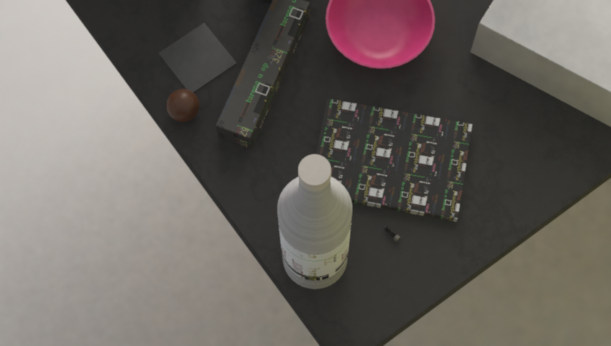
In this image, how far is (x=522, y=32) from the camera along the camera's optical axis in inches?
50.03

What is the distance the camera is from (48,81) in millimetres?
2008

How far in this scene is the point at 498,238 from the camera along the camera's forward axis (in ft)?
4.15

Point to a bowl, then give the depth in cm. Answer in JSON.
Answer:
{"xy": [380, 30], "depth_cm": 135.6}

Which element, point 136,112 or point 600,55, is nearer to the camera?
point 600,55

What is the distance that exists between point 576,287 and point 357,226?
731mm

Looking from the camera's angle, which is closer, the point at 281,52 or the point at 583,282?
the point at 281,52

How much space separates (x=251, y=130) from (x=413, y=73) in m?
0.22

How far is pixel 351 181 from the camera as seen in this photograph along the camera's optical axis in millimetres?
1280

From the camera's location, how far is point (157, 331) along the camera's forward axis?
1846 millimetres

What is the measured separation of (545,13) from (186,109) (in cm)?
44.3

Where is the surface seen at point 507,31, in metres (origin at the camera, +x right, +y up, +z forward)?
(0.239, 0.168, 1.271)

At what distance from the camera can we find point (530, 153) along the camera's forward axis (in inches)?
51.26

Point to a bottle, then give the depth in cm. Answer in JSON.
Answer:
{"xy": [315, 225], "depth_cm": 105.1}

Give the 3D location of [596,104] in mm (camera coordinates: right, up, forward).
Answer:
(348, 82, 1287)

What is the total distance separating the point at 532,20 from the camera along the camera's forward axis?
1.28 m

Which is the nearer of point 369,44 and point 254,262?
point 369,44

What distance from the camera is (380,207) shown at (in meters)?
1.28

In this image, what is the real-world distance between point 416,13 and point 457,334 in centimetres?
69.4
